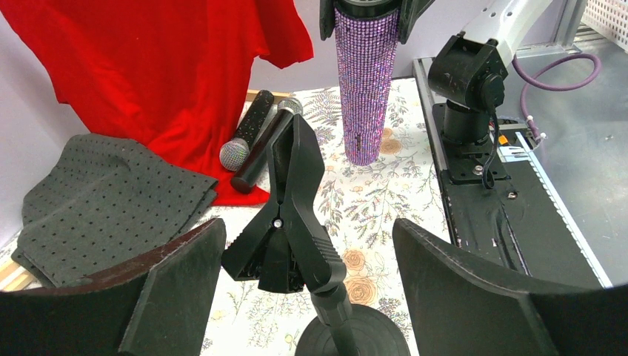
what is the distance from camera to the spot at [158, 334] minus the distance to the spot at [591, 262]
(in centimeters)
-23.9 centimetres
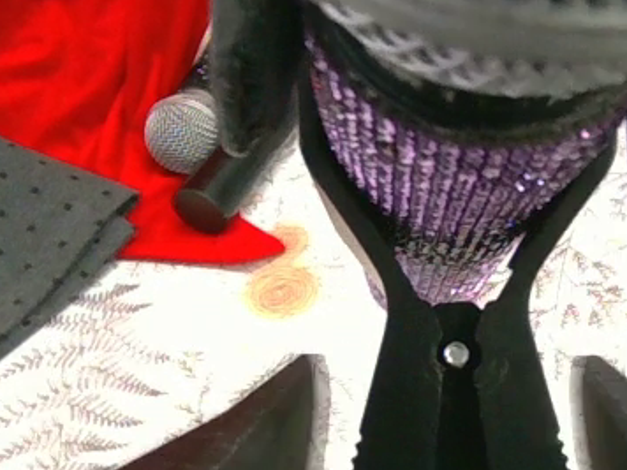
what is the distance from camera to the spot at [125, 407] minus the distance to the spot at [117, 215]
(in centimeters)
-8.3 centimetres
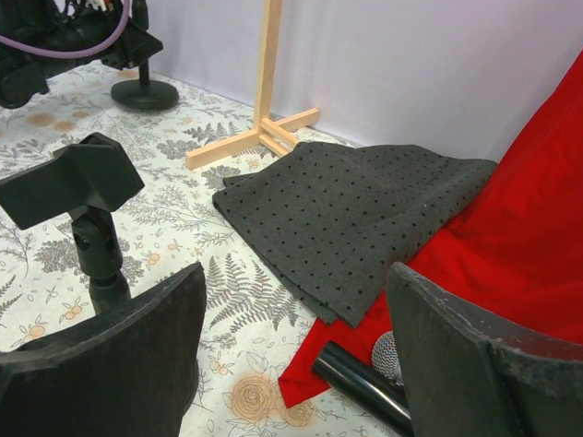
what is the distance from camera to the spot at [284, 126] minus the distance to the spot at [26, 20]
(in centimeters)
20.7 centimetres
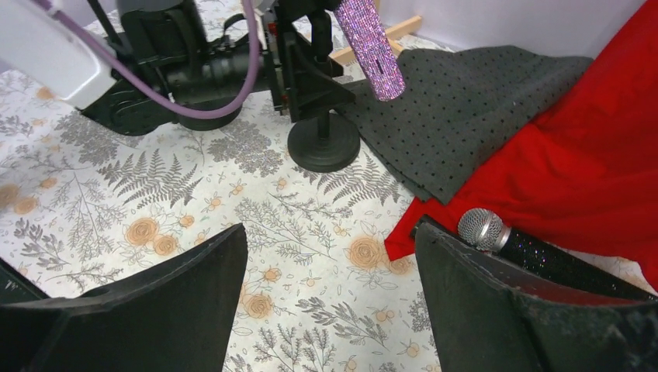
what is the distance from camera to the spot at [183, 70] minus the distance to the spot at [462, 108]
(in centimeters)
-18.2 centimetres
